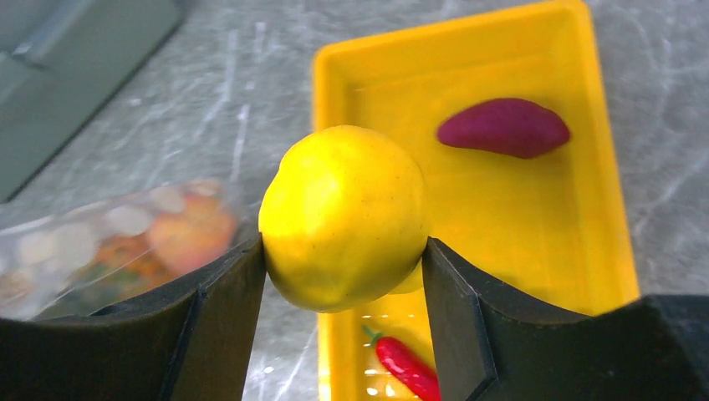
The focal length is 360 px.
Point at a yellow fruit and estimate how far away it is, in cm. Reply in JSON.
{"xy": [343, 223], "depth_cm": 11.4}
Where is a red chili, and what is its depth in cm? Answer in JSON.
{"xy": [410, 369], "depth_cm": 31.9}
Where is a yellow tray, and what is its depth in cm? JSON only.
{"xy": [530, 213], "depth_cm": 34.0}
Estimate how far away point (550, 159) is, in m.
0.344
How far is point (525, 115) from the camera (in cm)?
31.1
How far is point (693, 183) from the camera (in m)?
0.312
